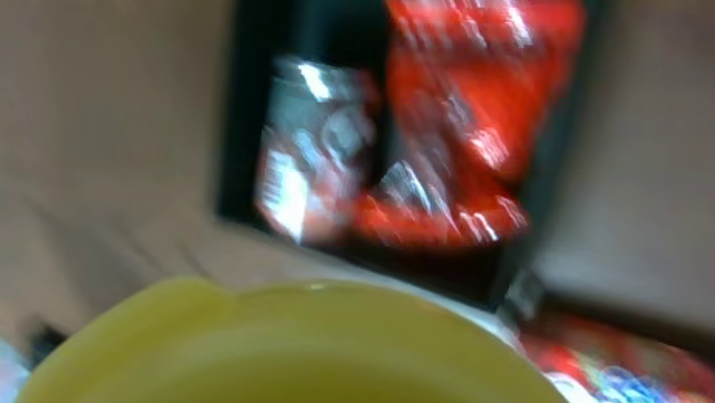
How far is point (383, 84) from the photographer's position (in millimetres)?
333

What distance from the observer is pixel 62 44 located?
1.609 ft

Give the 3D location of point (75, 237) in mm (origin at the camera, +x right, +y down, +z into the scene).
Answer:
(-315, 40, 528)

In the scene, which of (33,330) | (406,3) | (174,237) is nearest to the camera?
(406,3)

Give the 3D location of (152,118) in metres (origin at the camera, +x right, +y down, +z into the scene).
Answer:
(-0.189, -0.076, 0.449)

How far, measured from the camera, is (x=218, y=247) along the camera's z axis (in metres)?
0.436

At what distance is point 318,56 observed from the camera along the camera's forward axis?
0.362 m

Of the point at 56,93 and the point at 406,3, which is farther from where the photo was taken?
the point at 56,93

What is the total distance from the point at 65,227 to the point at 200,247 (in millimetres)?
204

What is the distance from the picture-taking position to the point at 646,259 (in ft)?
0.975

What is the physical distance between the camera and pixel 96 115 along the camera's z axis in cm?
48.3

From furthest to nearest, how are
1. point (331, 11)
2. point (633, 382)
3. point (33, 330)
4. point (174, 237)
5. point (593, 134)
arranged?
point (33, 330) > point (174, 237) > point (331, 11) > point (593, 134) > point (633, 382)

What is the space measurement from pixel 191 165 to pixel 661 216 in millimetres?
348

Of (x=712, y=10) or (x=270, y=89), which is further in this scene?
(x=270, y=89)

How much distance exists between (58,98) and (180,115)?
7.09 inches

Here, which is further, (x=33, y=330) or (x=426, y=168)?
(x=33, y=330)

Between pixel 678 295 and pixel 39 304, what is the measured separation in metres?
0.644

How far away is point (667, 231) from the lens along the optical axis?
0.954 feet

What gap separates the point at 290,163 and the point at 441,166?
0.293 ft

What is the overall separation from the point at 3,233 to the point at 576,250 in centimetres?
64.4

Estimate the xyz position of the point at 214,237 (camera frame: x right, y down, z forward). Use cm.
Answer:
(-12.8, 3.2, 43.7)

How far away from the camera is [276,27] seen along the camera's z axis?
0.337m

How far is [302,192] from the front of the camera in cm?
30.4
